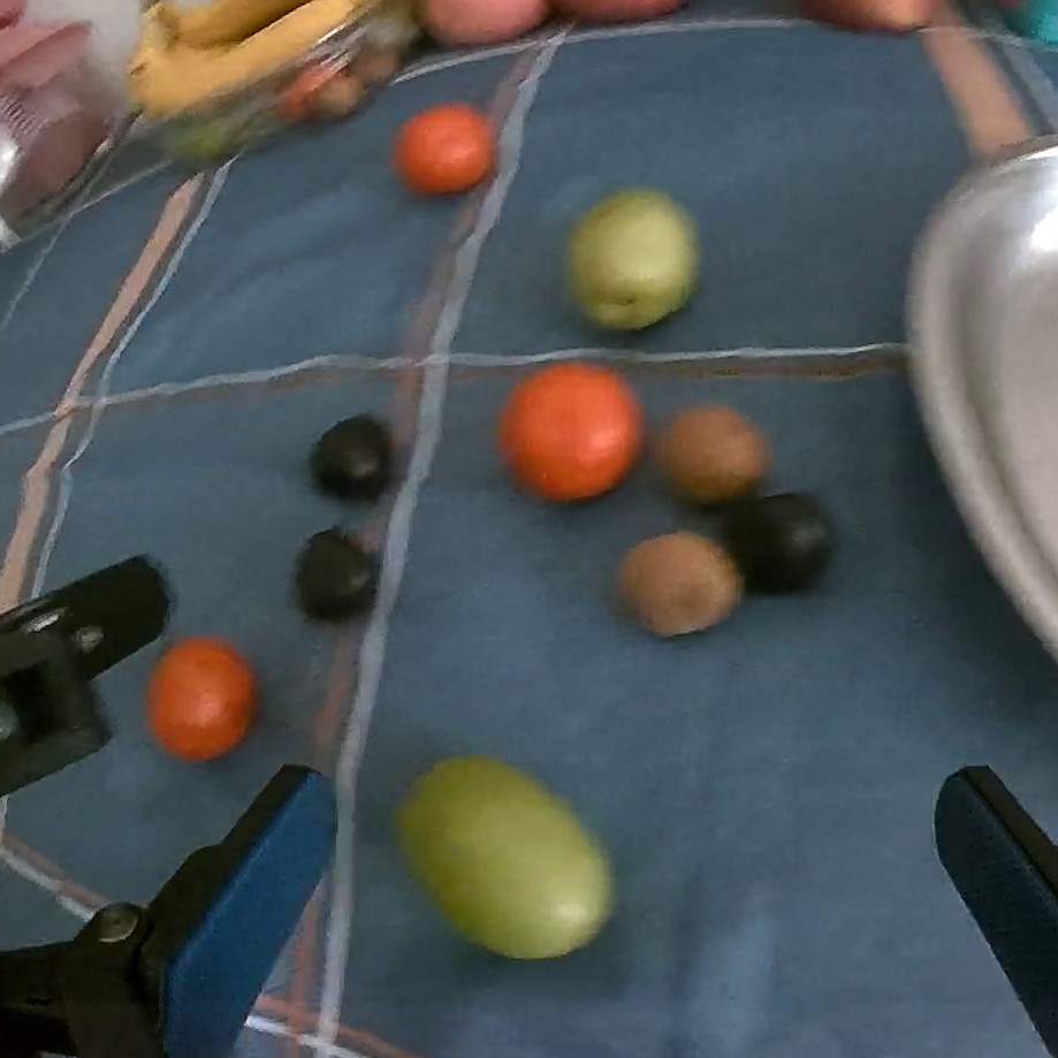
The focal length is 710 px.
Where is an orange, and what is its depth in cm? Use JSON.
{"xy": [568, 419], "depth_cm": 17.1}
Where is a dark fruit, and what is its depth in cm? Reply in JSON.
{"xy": [779, 539], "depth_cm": 16.0}
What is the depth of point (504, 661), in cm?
17.8
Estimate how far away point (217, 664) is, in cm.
16.9
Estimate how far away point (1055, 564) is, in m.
0.16
